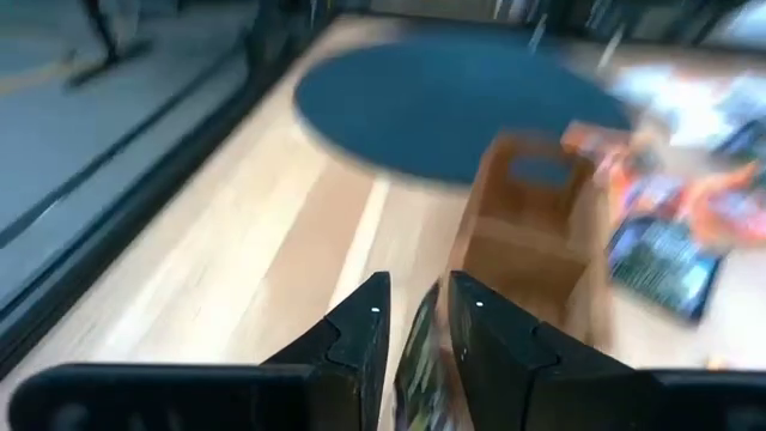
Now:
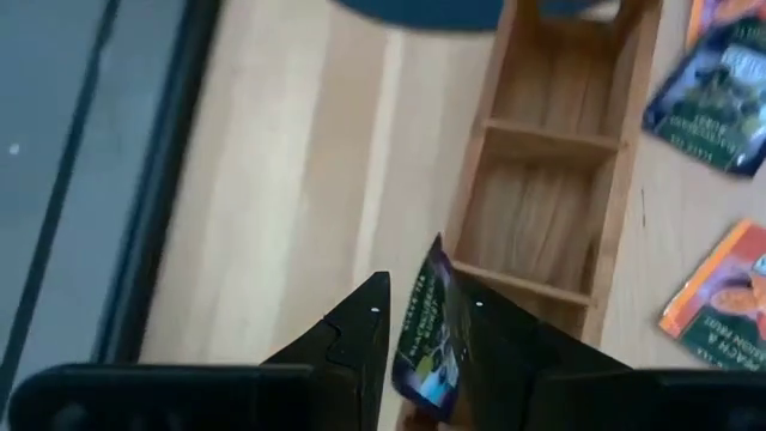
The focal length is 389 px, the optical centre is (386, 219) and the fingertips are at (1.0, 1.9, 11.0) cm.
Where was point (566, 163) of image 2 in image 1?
[539, 287]
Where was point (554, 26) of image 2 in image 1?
[518, 186]
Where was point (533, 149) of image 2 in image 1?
[510, 261]
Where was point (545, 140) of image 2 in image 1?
[522, 249]
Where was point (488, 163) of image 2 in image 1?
[471, 268]
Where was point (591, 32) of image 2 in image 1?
[546, 195]
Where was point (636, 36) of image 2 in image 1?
[582, 199]
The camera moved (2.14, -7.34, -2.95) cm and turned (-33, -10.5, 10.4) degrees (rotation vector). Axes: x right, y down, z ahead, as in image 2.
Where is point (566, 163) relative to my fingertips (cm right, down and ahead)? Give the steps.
Match in image 1: (539, 287)
Lens distortion: small
Without the rotation = (539, 287) rotated by (33, 10.5, -10.4) degrees = (640, 4)
Shift in y = 4 − 163 = -159 px
Pixels from centre = 4 − 219 = -215 px
Depth = (focal length × move down − pixels from centre × move ahead) / shift = (389 × (-7.34) − (-215) × (-2.95)) / (-159) = (-2855.26 − 634.25) / (-159) = -3489.51 / (-159) = 21.9 cm
Right of the camera = (x − centre x) × depth / focal length = (566 − 386) × 21.9 / 389 = 10.1 cm
Down from the camera = (y − centre y) × depth / focal length = (163 − 219) × 21.9 / 389 = -3.2 cm
From the fingertips = (right, down, depth) − fingertips = (10.1, -3.2, 21.9) − (1.0, 1.9, 11.0) = (9.1, -5.1, 10.9) cm
Between the fingers? no
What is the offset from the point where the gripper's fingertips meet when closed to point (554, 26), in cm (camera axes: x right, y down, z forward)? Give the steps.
Match in image 1: (518, 186)
Lens distortion: small
Without the rotation = (518, 186) rotated by (33, 10.5, -10.4) degrees = (624, -148)
Shift in y = -148 − 26 = -174 px
Pixels from centre = -148 − 219 = -367 px
Depth = (focal length × move down − pixels from centre × move ahead) / shift = (389 × (-7.34) − (-367) × (-2.95)) / (-174) = (-2855.26 − 1082.65) / (-174) = -3937.91 / (-174) = 22.6 cm
Right of the camera ≈ 9.9 cm
Down from the camera ≈ -11.3 cm
From the fingertips = (right, down, depth) − fingertips = (9.9, -11.3, 22.6) − (1.0, 1.9, 11.0) = (8.9, -13.2, 11.6) cm
Between the fingers? no
